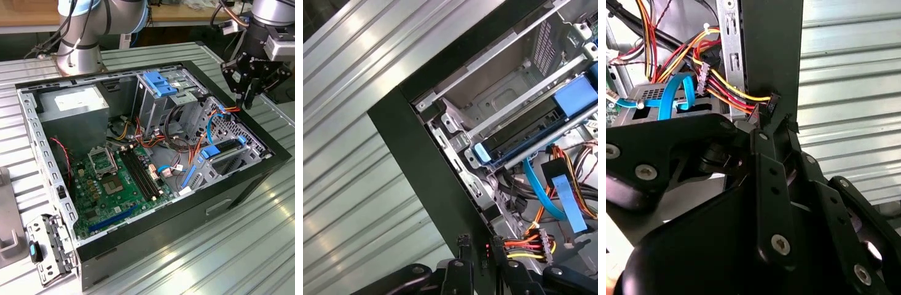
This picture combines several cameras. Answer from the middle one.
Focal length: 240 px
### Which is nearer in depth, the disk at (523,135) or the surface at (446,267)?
The closer one is the surface at (446,267).

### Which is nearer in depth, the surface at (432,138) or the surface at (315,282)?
The surface at (432,138).

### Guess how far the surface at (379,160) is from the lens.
15.8 inches.

